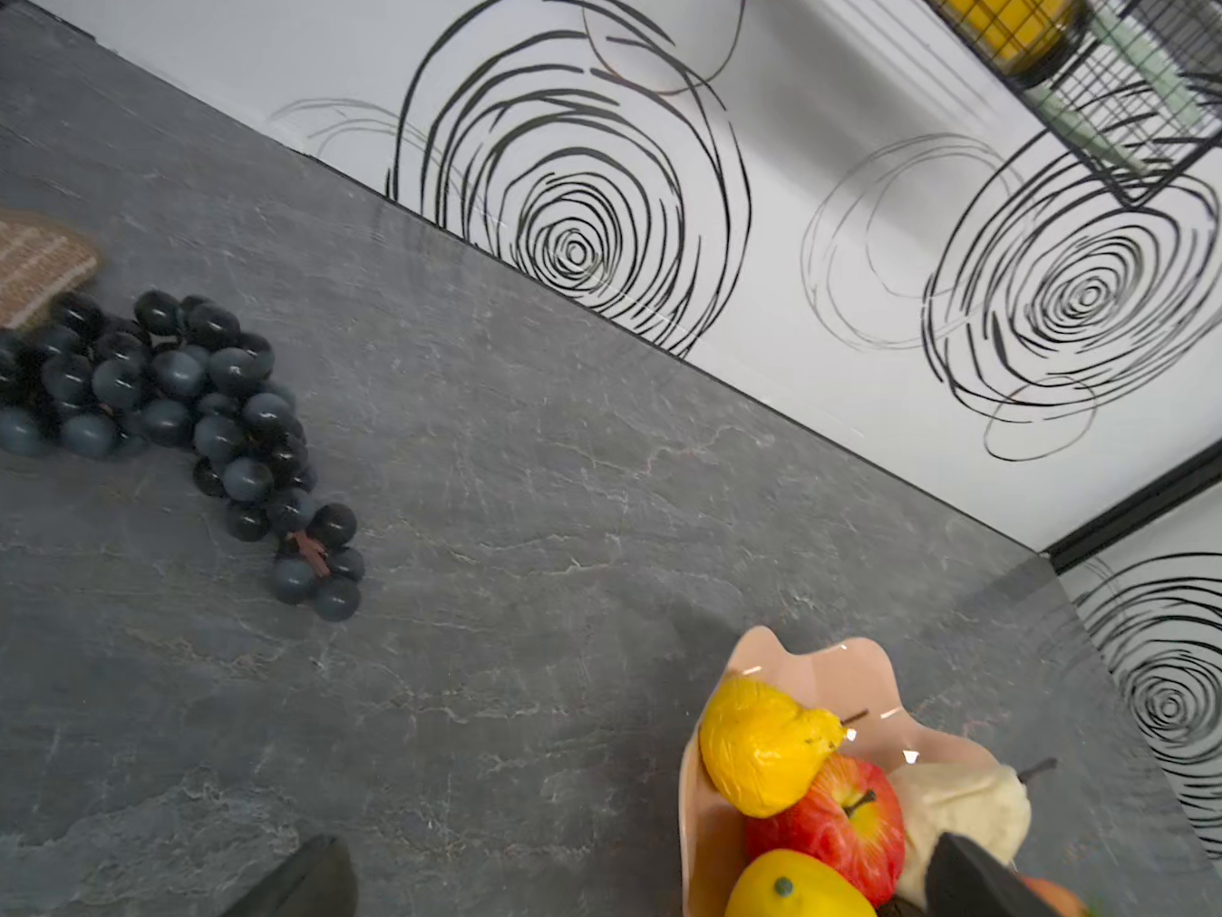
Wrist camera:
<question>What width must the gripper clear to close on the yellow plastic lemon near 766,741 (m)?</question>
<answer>0.052</answer>
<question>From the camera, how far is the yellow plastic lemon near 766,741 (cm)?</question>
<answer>25.8</answer>
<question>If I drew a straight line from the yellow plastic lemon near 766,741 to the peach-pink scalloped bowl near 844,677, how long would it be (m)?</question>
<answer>0.127</answer>
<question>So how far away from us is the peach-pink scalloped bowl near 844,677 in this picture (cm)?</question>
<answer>36.5</answer>
